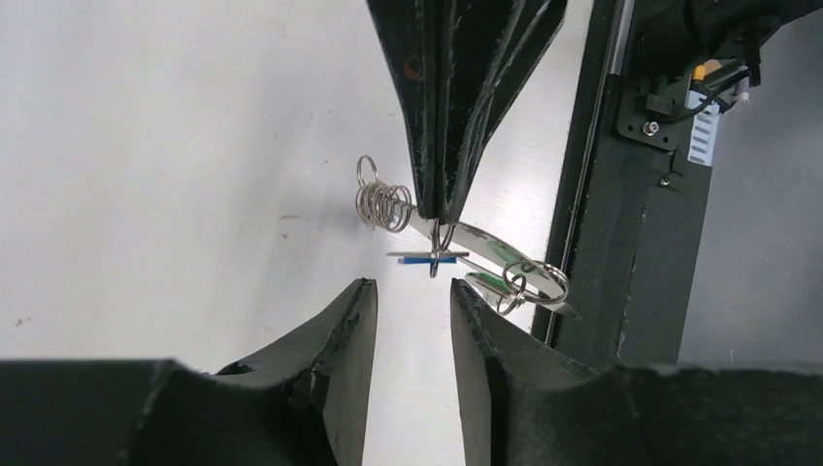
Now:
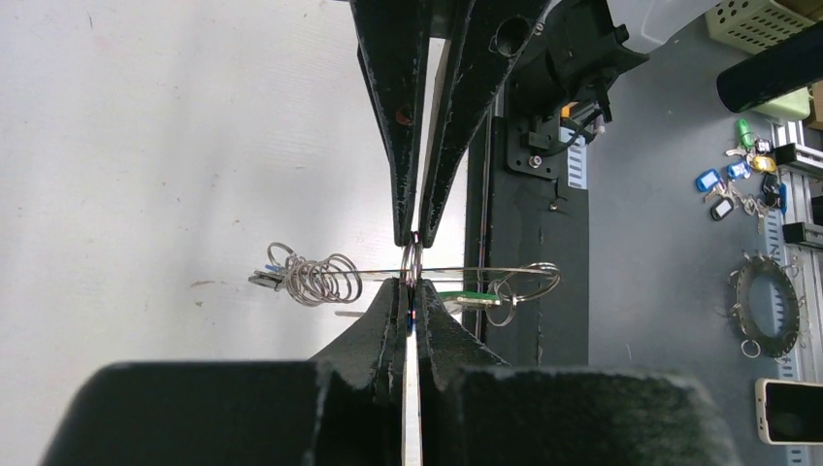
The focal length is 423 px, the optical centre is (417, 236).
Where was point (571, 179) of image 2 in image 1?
[692, 152]
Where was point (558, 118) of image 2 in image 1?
[688, 80]
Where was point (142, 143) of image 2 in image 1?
[249, 79]
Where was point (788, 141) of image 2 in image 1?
out of view
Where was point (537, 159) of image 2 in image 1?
[653, 126]
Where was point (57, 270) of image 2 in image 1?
[173, 190]
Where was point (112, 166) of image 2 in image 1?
[222, 99]
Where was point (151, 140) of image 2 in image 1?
[257, 77]
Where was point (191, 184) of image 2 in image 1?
[289, 122]
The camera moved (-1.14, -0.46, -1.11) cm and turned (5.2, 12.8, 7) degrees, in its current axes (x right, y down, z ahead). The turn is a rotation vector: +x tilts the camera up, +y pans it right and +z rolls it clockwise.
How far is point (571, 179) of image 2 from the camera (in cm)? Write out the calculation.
Match in image 1: (692, 152)
Lens distortion: small
With the camera's turn undone = (692, 152) rotated by (-5.2, -12.8, -7) degrees = (562, 174)
Shift in x = 562 − 571 = -9 px, too small to triangulate
Depth by eye ≈ 49.4 cm
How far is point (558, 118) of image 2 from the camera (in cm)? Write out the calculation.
Match in image 1: (688, 80)
Lens distortion: small
With the camera's turn undone = (688, 80) rotated by (-5.2, -12.8, -7) degrees = (549, 113)
Shift in x = 549 − 558 = -9 px, too small to triangulate
Depth by eye ≈ 50.1 cm
